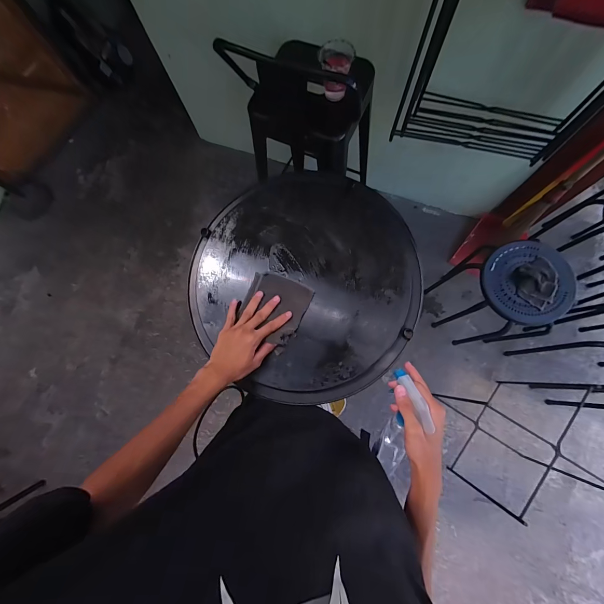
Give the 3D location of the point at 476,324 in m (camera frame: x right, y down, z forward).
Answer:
(0.808, 0.104, 1.342)

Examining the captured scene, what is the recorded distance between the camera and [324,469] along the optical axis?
328mm

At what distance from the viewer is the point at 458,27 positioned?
81.5 centimetres

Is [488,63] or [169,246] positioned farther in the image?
[169,246]

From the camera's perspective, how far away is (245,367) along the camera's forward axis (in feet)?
1.621

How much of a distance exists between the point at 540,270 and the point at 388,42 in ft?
2.965

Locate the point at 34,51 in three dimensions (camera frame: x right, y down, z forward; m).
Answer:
(-1.245, -1.167, 1.350)

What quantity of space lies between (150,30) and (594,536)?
2.666 metres

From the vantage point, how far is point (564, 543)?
115.0 cm

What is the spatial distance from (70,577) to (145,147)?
2.003 meters

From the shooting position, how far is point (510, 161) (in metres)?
1.207

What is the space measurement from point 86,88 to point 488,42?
75.86 inches

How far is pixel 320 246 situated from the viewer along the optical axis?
0.564 meters

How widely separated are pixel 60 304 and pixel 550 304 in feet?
7.069

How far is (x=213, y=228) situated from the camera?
0.595m

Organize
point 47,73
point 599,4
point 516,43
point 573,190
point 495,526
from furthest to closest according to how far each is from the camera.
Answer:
point 47,73
point 495,526
point 573,190
point 516,43
point 599,4

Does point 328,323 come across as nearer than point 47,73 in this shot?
Yes

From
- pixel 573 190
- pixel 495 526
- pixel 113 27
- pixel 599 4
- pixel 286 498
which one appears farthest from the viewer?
pixel 113 27

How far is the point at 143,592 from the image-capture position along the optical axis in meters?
0.157

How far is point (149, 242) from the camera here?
151.3cm

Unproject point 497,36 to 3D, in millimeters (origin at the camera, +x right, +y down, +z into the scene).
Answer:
(543, -738, 807)

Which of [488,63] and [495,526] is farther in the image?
[495,526]

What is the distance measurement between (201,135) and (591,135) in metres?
1.566
